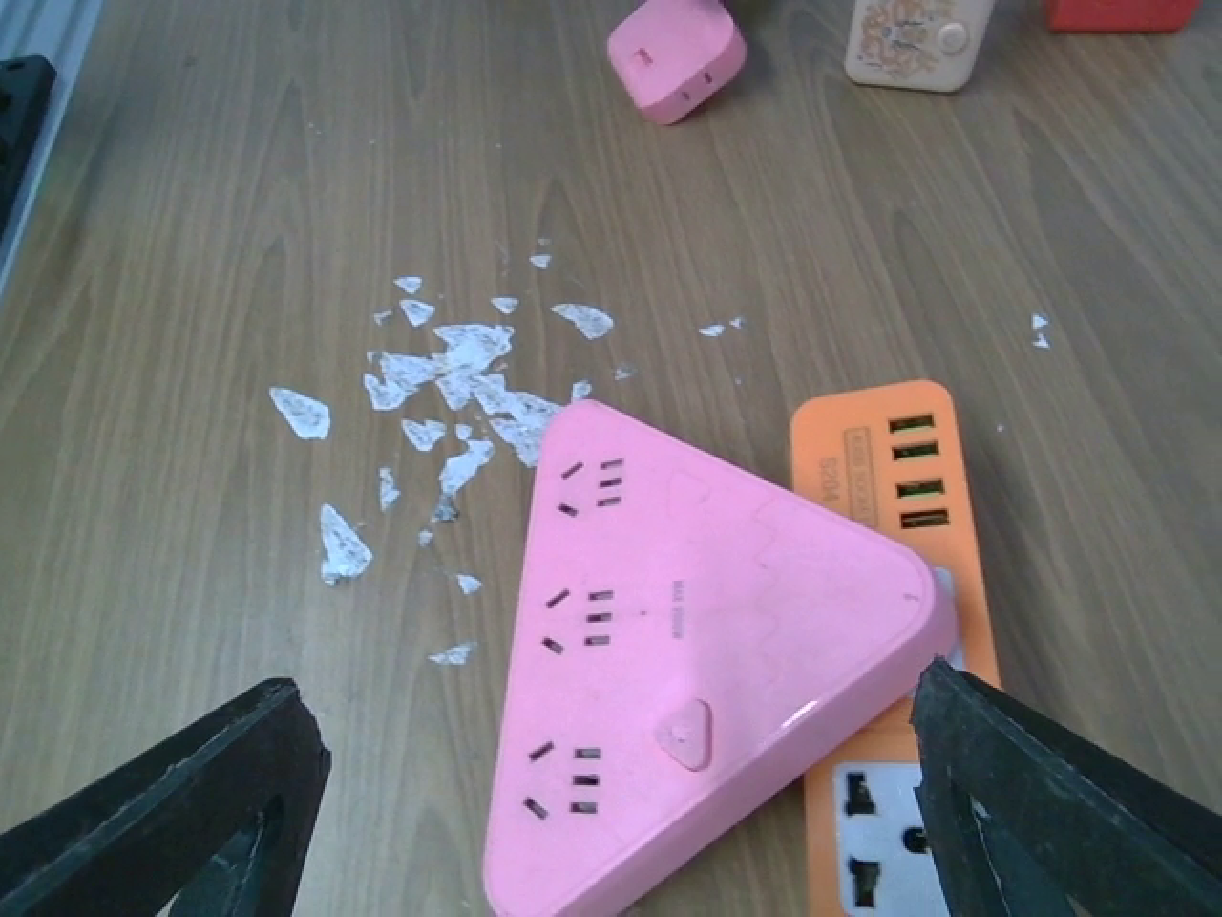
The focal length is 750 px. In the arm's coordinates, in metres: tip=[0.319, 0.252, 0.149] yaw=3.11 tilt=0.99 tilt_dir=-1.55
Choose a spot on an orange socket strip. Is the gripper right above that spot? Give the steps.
Orange socket strip: pixel (875, 457)
Where the gripper would land: (648, 799)
Gap right in the picture ~ 0.070 m
Gap up in the picture ~ 0.092 m
Picture right, in the arm's axes = (cos(yaw), sin(yaw)) = (cos(3.11), sin(3.11)) = (-1.000, 0.032)
Picture up, in the arm's axes = (-sin(yaw), cos(yaw)) = (-0.032, -1.000)
Move = gap right * picture right + gap up * picture up = 0.070 * (-1.000, 0.032) + 0.092 * (-0.032, -1.000) = (-0.073, -0.090) m
Target = tip + move = (0.319, 0.252) + (-0.073, -0.090) = (0.246, 0.162) m
Length of the move = sqrt((-0.073)**2 + (-0.090)**2) = 0.116 m
Lined up (within 0.02 m)? 0.116 >= 0.02, so no
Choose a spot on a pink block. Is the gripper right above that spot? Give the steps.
Pink block: pixel (715, 629)
Where the gripper would land: (648, 799)
Gap right in the picture ~ 0.019 m
Gap up in the picture ~ 0.039 m
Picture right, in the arm's axes = (cos(yaw), sin(yaw)) = (cos(3.11), sin(3.11)) = (-1.000, 0.032)
Picture up, in the arm's axes = (-sin(yaw), cos(yaw)) = (-0.032, -1.000)
Move = gap right * picture right + gap up * picture up = 0.019 * (-1.000, 0.032) + 0.039 * (-0.032, -1.000) = (-0.020, -0.038) m
Target = tip + move = (0.319, 0.252) + (-0.020, -0.038) = (0.299, 0.214) m
Length of the move = sqrt((-0.020)**2 + (-0.038)**2) = 0.043 m
Lined up (within 0.02 m)? 0.043 >= 0.02, so no
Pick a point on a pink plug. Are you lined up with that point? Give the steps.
Pink plug: pixel (676, 48)
Where the gripper would land: (648, 799)
Gap right in the picture ~ 0.022 m
Gap up in the picture ~ 0.324 m
Picture right, in the arm's axes = (cos(yaw), sin(yaw)) = (cos(3.11), sin(3.11)) = (-1.000, 0.032)
Picture up, in the arm's axes = (-sin(yaw), cos(yaw)) = (-0.032, -1.000)
Move = gap right * picture right + gap up * picture up = 0.022 * (-1.000, 0.032) + 0.324 * (-0.032, -1.000) = (-0.032, -0.323) m
Target = tip + move = (0.319, 0.252) + (-0.032, -0.323) = (0.287, -0.071) m
Length of the move = sqrt((-0.032)**2 + (-0.323)**2) = 0.325 m
Lined up (within 0.02 m)? 0.325 >= 0.02, so no
